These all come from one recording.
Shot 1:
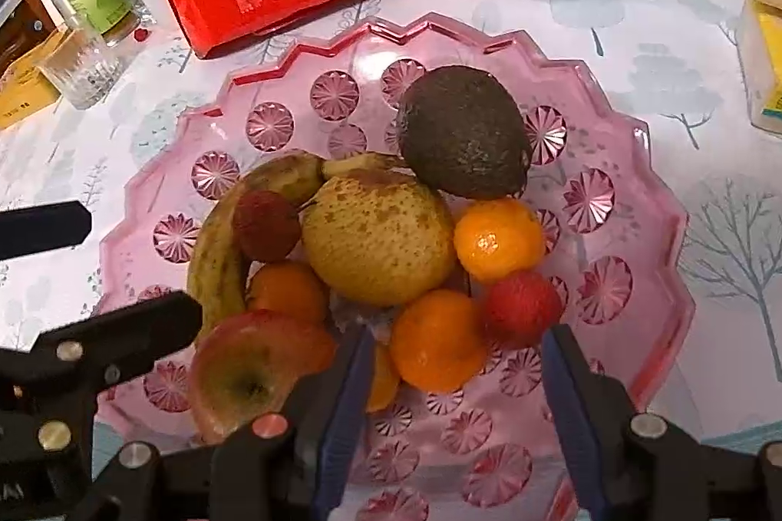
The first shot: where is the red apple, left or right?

left

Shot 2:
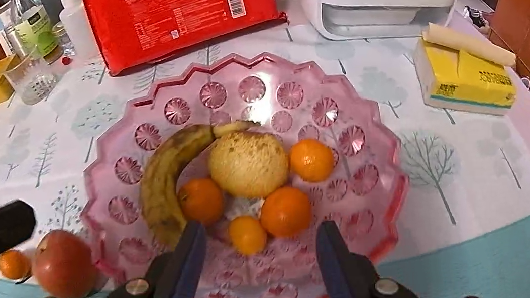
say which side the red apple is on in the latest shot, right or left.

left

